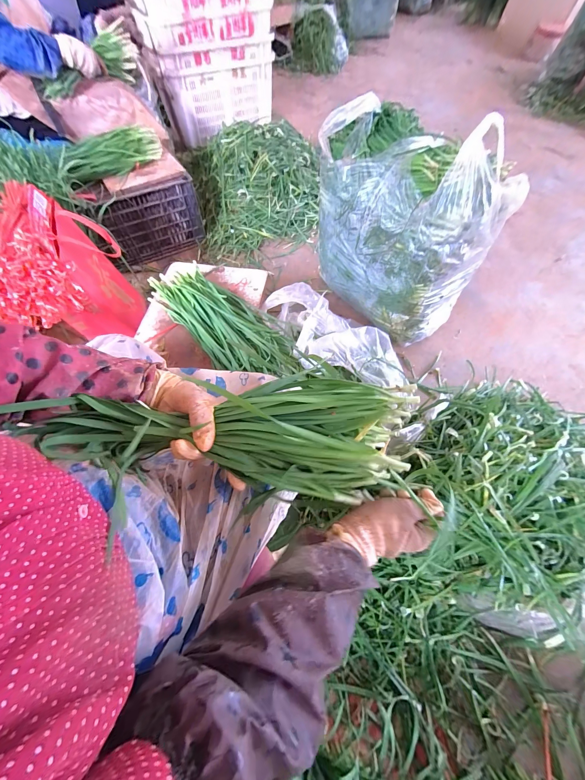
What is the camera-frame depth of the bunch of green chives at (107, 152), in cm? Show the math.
Edge pixels: (65, 169), (159, 140)
Physical size across the view ≈ 36.8 cm
Apparent size = √((159 − 65)² + (169 − 140)²) = 98 px
Focal length ≈ 270 px
Depth = focal length × physical size ÷ apparent size = 270 × 36.8 ÷ 98 = 101.4 cm
